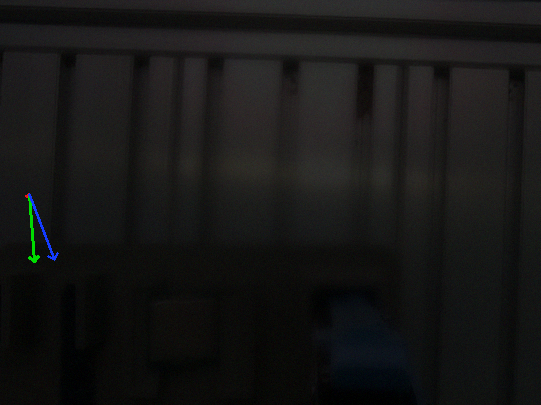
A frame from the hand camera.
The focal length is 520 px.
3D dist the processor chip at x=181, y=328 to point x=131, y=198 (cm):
7.7
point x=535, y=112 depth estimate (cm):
26.3
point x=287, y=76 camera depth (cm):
28.7
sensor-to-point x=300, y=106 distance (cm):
27.7
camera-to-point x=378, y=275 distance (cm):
25.5
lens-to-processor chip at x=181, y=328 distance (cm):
25.7
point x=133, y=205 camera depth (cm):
28.5
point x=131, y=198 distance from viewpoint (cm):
28.6
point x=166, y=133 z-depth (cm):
28.5
